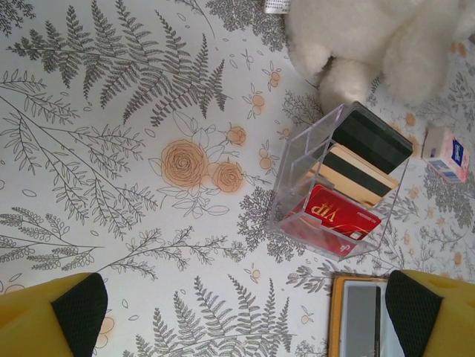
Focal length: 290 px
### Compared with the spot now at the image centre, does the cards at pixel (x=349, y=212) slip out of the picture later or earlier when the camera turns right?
later

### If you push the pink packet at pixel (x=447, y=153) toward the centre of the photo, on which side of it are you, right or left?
right

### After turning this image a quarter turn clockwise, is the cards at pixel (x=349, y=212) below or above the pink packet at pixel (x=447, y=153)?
above

